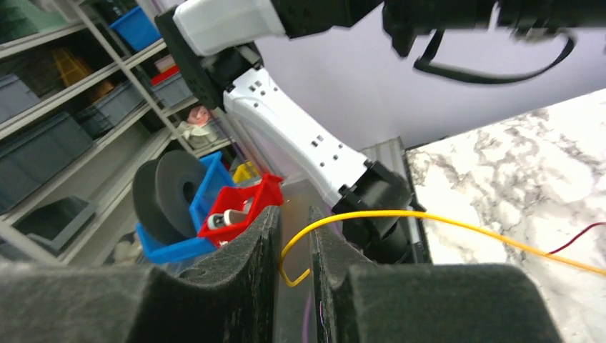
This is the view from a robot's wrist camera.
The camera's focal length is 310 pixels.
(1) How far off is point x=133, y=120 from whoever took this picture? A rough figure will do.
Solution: About 2212 millimeters.
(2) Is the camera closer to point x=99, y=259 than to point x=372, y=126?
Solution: No.
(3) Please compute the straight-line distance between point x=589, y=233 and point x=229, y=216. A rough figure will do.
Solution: About 503 millimeters.
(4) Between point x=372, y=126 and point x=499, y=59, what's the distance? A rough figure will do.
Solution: About 252 millimeters.
